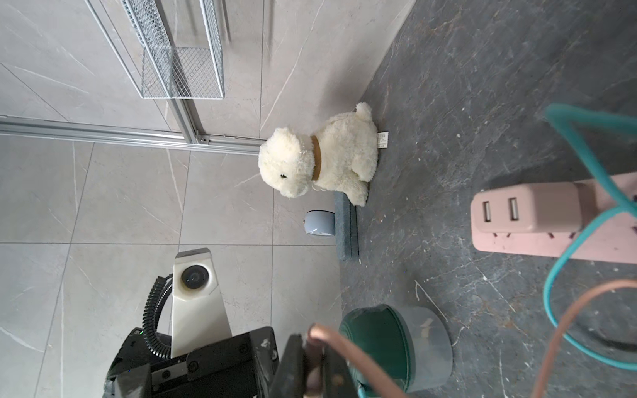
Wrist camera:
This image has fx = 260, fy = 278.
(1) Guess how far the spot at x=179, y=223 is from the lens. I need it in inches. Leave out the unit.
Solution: 28.2
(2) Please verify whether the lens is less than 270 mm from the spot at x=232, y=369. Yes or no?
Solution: yes
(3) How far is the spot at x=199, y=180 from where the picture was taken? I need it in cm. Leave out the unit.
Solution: 76.1
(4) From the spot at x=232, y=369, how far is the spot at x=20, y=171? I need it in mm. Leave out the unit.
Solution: 866
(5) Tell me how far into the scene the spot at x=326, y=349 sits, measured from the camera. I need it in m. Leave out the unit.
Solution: 0.083
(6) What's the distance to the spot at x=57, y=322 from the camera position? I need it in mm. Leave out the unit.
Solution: 600
